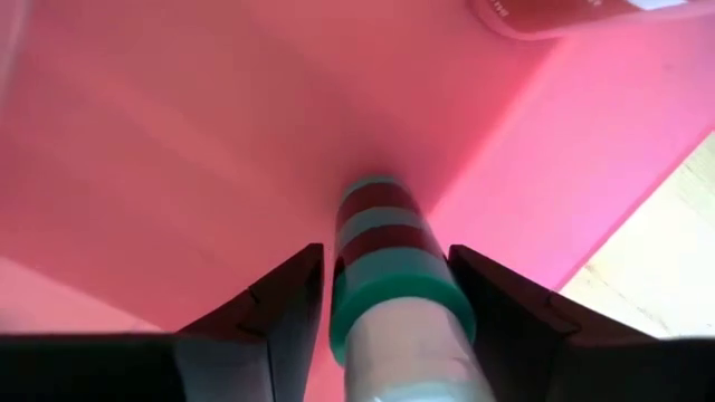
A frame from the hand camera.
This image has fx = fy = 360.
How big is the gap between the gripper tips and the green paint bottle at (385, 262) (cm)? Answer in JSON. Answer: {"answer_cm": 2.9}
